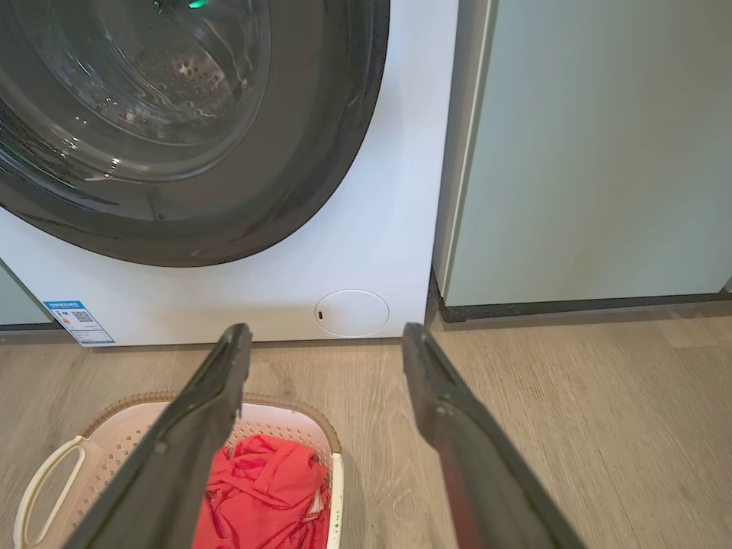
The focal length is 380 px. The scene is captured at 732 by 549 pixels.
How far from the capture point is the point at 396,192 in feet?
1.418

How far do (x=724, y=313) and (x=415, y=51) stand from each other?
0.719m

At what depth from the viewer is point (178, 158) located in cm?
39.2

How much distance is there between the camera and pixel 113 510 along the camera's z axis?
5.5 cm

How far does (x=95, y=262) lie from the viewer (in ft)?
1.564

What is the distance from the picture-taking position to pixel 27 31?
0.988ft

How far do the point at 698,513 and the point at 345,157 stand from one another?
1.907 feet

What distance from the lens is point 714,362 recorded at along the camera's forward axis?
621 mm

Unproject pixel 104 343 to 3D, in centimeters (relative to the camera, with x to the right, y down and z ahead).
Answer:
(-46.3, 12.3, 61.2)

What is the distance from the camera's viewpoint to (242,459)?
0.434m

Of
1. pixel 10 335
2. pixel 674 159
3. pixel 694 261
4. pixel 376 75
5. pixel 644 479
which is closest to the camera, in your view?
pixel 376 75

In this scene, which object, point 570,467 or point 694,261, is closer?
point 570,467

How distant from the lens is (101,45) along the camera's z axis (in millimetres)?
319

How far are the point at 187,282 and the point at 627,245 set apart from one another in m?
0.603

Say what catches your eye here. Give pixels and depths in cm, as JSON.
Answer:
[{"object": "basket", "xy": [129, 426], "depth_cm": 41.3}]

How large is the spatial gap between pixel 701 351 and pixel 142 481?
0.813 metres

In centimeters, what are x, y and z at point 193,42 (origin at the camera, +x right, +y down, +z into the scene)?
(-15.9, -21.5, 32.5)

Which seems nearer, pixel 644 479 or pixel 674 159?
pixel 674 159
